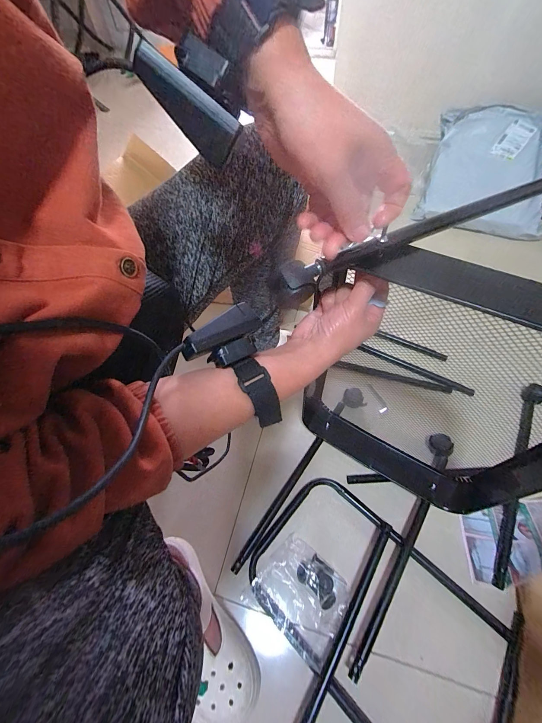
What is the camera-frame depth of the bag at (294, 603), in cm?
45.1
